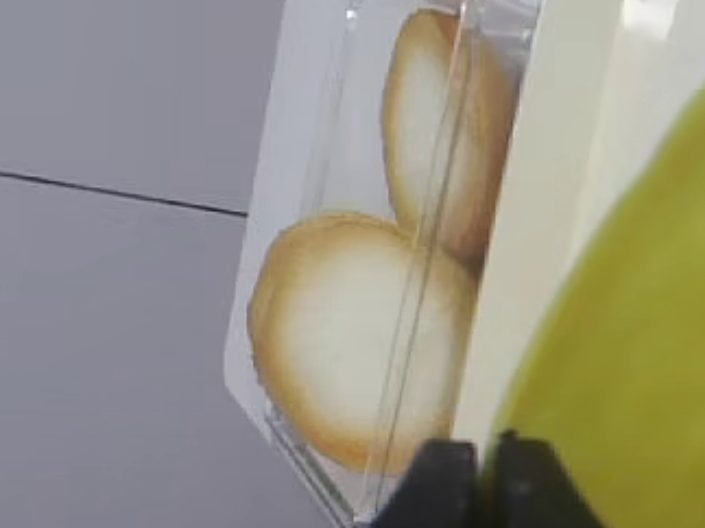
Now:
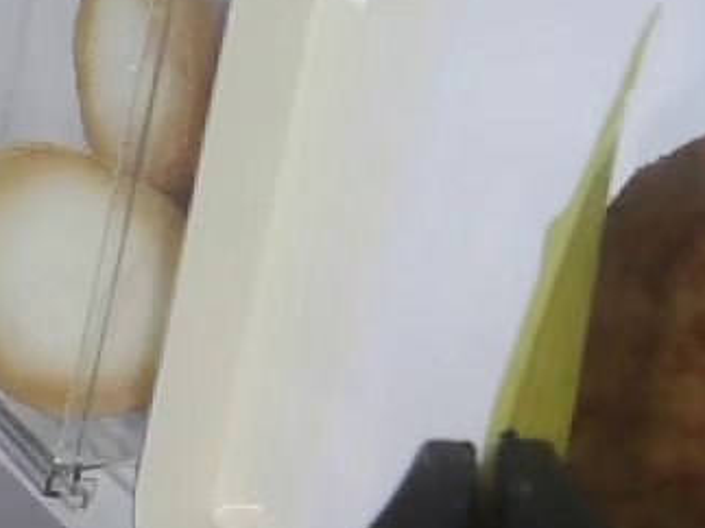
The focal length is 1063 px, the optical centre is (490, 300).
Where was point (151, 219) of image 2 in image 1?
[446, 286]
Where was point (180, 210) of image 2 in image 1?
[472, 277]
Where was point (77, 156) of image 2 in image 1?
[380, 225]
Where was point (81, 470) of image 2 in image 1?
hidden
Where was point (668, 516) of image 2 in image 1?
out of view
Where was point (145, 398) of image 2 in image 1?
hidden
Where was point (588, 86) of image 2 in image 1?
out of view
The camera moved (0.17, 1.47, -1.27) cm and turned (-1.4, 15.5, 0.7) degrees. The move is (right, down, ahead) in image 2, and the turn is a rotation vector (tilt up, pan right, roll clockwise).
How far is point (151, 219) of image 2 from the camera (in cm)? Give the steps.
Match in image 1: (446, 286)
Lens distortion: small
Without the rotation = (446, 286) rotated by (1.4, -15.5, -0.7) degrees = (147, 261)
Disparity in y = 261 − 219 = 42 px
Pixels from centre = 261 − 300 = -39 px
Depth = (focal length × move down − pixels from centre × move ahead) / disparity = (1063 × 1.47 − (-39) × (-1.27)) / 42 = (1562.61 − 49.53) / 42 = 1513.08 / 42 = 36.0 cm
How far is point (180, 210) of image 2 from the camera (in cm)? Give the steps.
Match in image 1: (472, 277)
Lens distortion: small
Without the rotation = (472, 277) rotated by (1.4, -15.5, -0.7) degrees = (175, 251)
Disparity in y = 251 − 210 = 41 px
Pixels from centre = 251 − 300 = -49 px
Depth = (focal length × move down − pixels from centre × move ahead) / disparity = (1063 × 1.47 − (-49) × (-1.27)) / 41 = (1562.61 − 62.23) / 41 = 1500.38 / 41 = 36.6 cm
